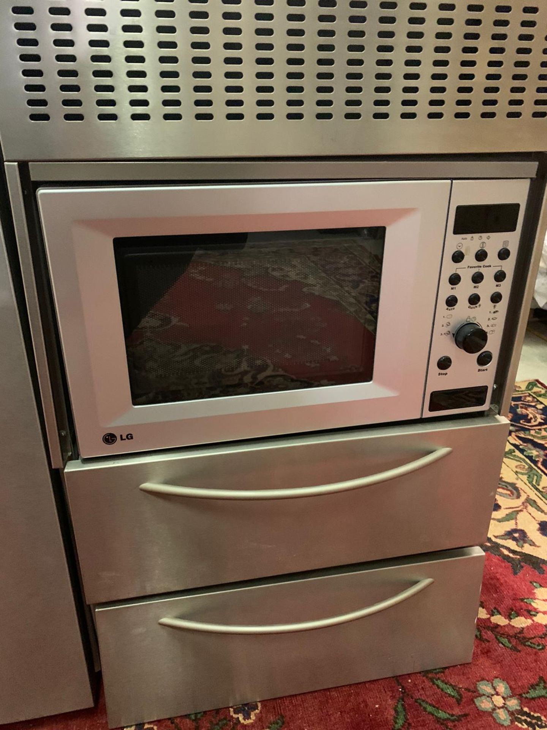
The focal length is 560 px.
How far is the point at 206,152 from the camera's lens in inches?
24.4

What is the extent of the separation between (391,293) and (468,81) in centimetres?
26

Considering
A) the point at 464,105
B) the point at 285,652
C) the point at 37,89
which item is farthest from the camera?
the point at 285,652

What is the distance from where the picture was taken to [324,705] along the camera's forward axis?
96cm

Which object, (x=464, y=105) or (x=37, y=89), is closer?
(x=37, y=89)

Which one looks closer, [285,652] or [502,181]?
[502,181]

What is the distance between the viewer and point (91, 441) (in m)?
0.72

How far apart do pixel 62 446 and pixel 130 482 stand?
0.33 feet

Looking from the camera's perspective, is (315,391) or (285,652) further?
(285,652)

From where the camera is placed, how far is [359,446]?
0.80 metres

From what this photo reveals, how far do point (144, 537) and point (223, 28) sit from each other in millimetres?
638

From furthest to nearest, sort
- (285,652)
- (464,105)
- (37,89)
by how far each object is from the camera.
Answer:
(285,652)
(464,105)
(37,89)

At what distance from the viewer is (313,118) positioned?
63cm

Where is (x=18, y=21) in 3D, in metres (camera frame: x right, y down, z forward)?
(-0.25, -0.33, 0.54)

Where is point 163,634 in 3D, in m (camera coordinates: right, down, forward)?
(-0.17, 0.41, 0.86)

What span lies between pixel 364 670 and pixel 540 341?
5.92 ft

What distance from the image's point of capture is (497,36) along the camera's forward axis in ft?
2.13

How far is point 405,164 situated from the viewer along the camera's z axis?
2.21 ft

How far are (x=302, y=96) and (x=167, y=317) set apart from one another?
0.98ft

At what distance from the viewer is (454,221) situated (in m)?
0.71

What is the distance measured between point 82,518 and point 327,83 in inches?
24.6

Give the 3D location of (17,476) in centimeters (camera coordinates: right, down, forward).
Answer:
(-33, 14, 72)

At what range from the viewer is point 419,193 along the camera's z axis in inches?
26.9
